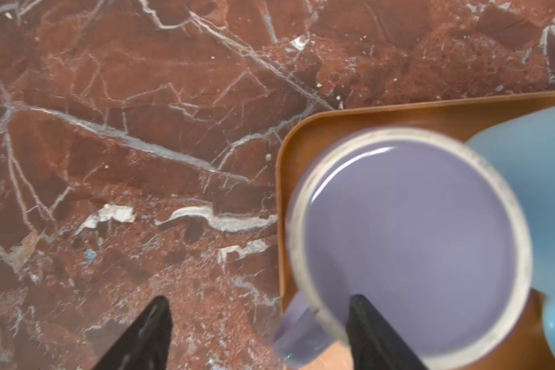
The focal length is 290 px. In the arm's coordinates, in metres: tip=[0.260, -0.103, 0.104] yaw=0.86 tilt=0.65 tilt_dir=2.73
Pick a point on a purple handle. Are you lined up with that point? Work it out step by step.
Purple handle: pixel (301, 341)
Going straight down, the gripper lands at: (287, 259)
Error right in the image ≈ 0.012 m
Error up in the image ≈ -0.020 m
Image right, in the arm's axes = (cos(yaw), sin(yaw)) = (cos(0.86), sin(0.86)) = (0.652, 0.758)
Image up, in the arm's axes = (-sin(yaw), cos(yaw)) = (-0.758, 0.652)
Move = error right * image right + error up * image up = 0.012 * (0.652, 0.758) + (-0.020) * (-0.758, 0.652) = (0.023, -0.004) m
Target = tip + move = (0.260, -0.103) + (0.023, -0.004) = (0.283, -0.107) m
Distance to move = sqrt(0.023^2 + (-0.004)^2) = 0.023 m
Lined up (within 0.02 m)? 0.023 >= 0.02, so no
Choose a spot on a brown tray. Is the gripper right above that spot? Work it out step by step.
Brown tray: pixel (519, 368)
Going straight down, the gripper lands at: (287, 259)
Error right in the image ≈ 0.123 m
Error up in the image ≈ -0.050 m
Image right, in the arm's axes = (cos(yaw), sin(yaw)) = (cos(0.86), sin(0.86)) = (0.652, 0.758)
Image up, in the arm's axes = (-sin(yaw), cos(yaw)) = (-0.758, 0.652)
Move = error right * image right + error up * image up = 0.123 * (0.652, 0.758) + (-0.050) * (-0.758, 0.652) = (0.118, 0.061) m
Target = tip + move = (0.260, -0.103) + (0.118, 0.061) = (0.378, -0.042) m
Distance to move = sqrt(0.118^2 + 0.061^2) = 0.133 m
Lined up (within 0.02 m)? 0.133 >= 0.02, so no
